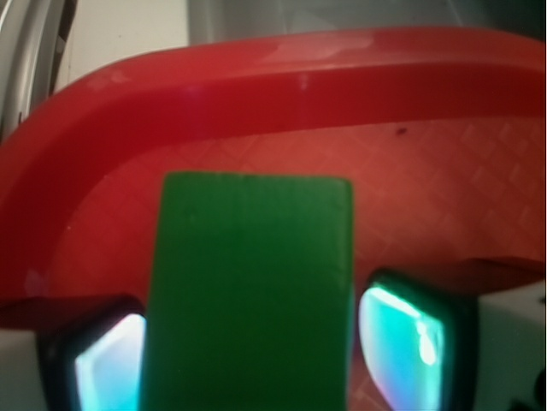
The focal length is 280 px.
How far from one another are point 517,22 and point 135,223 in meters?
0.198

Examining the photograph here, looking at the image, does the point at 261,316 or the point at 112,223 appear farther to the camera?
the point at 112,223

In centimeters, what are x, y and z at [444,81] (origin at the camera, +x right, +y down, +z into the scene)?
(4.5, -3.1, 6.6)

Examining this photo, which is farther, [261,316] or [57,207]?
[57,207]

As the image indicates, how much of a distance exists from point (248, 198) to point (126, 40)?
0.082 meters

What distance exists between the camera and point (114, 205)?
0.073 metres

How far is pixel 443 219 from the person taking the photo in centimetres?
6.9

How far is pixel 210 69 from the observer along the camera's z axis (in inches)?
2.48

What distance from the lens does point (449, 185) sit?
7.1cm

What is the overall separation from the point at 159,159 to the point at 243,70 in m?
0.031

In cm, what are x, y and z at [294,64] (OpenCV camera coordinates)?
(0.8, -3.3, 6.3)

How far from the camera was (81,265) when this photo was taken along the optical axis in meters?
0.070

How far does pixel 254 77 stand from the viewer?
6.3cm

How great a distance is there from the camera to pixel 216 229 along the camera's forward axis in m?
0.043

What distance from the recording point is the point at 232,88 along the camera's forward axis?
6.5cm

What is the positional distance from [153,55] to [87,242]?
0.161ft

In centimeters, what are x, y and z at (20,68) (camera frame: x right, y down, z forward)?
(-7.9, -4.7, 8.4)

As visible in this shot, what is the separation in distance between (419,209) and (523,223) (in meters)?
0.030

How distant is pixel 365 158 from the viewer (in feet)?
0.240
